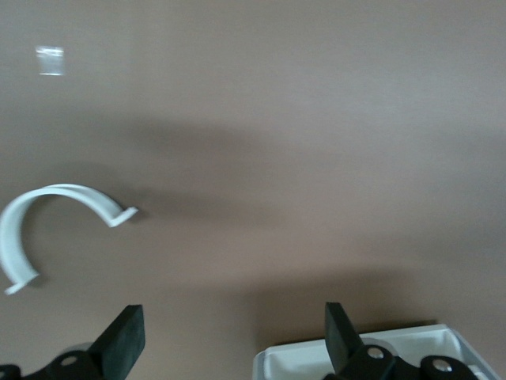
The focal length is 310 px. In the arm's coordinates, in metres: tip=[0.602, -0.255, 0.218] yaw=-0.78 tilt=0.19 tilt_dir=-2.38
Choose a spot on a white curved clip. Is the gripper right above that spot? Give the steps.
White curved clip: pixel (13, 233)
Going straight down, the gripper lands at: (248, 192)
Error right in the image ≈ -0.302 m
Error up in the image ≈ -0.046 m
Image right, in the arm's axes = (cos(yaw), sin(yaw)) = (cos(-0.78), sin(-0.78)) = (0.711, -0.703)
Image up, in the arm's axes = (-sin(yaw), cos(yaw)) = (0.703, 0.711)
Move = error right × image right + error up × image up = -0.302 × (0.711, -0.703) + (-0.046) × (0.703, 0.711) = (-0.247, 0.180) m
Goal = tip + move = (0.602, -0.255) + (-0.247, 0.180) = (0.355, -0.075) m
Length of the move = √((-0.247)² + 0.180²) = 0.306 m
Lined up (within 0.02 m)? 0.306 ≥ 0.02, so no
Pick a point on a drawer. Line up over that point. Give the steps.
Drawer: pixel (300, 361)
Going straight down, the gripper lands at: (248, 192)
Error right in the image ≈ 0.069 m
Error up in the image ≈ -0.241 m
Image right, in the arm's axes = (cos(yaw), sin(yaw)) = (cos(-0.78), sin(-0.78)) = (0.711, -0.703)
Image up, in the arm's axes = (-sin(yaw), cos(yaw)) = (0.703, 0.711)
Move = error right × image right + error up × image up = 0.069 × (0.711, -0.703) + (-0.241) × (0.703, 0.711) = (-0.120, -0.220) m
Goal = tip + move = (0.602, -0.255) + (-0.120, -0.220) = (0.482, -0.475) m
Length of the move = √((-0.120)² + (-0.220)²) = 0.251 m
Already lined up (within 0.02 m)? 0.251 ≥ 0.02, so no
